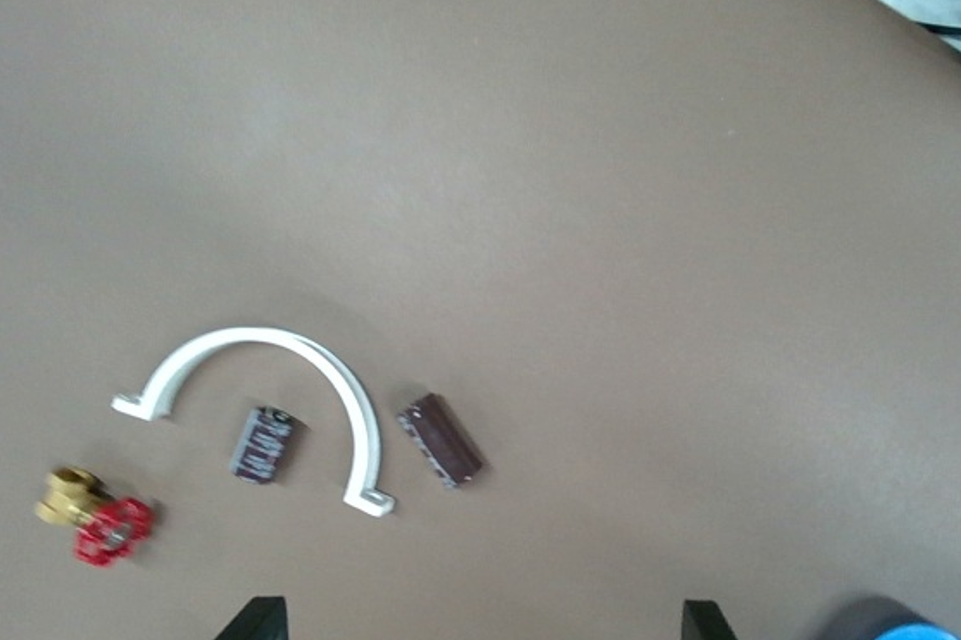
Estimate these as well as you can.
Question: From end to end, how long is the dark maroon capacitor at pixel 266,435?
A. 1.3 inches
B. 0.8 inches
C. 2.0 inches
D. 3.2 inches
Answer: C

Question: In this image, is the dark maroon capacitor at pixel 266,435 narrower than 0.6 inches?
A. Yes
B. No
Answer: B

